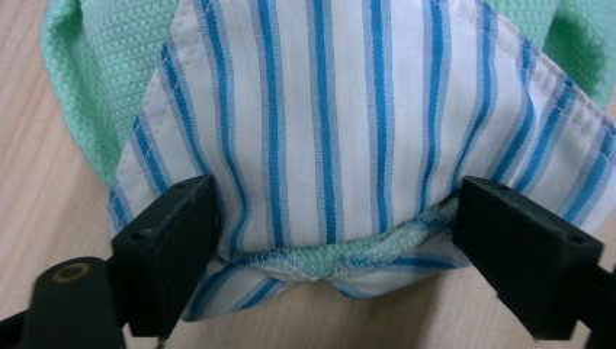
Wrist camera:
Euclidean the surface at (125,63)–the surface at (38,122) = 0.052 m
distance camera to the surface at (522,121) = 0.085 m
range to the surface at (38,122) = 0.112 m
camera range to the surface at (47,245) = 0.108 m
